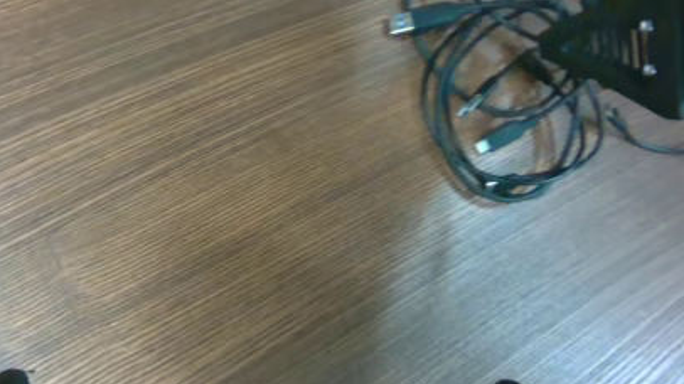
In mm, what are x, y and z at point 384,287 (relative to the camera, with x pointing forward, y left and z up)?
(314, -23, -54)

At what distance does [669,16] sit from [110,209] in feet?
0.856

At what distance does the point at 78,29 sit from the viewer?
263 mm

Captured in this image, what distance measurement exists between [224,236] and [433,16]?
0.643 ft

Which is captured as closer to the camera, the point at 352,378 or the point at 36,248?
the point at 36,248

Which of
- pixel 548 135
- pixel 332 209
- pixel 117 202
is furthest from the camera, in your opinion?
pixel 548 135

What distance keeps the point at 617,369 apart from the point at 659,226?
0.363 ft

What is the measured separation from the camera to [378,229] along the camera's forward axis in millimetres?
319

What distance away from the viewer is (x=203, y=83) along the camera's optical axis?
0.288 metres

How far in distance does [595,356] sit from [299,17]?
0.937 feet

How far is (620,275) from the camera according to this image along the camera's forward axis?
39.6 cm

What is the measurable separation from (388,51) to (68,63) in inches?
7.33

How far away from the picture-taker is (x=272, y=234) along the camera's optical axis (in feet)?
0.950

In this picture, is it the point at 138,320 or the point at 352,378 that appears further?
the point at 352,378

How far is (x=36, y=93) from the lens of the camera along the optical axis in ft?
0.816

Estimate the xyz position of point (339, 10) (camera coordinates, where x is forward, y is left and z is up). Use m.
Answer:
(0.334, 0.003, 0.109)

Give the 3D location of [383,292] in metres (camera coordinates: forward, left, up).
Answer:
(0.313, -0.022, -0.057)

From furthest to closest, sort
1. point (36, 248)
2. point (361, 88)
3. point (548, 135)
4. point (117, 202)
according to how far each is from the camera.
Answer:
point (548, 135) → point (361, 88) → point (117, 202) → point (36, 248)

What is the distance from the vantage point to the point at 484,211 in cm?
35.5

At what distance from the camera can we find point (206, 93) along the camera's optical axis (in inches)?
11.31

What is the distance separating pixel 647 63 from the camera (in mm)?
270

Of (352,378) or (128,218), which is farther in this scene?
(352,378)

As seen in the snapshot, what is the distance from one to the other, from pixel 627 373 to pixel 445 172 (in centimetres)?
18.5
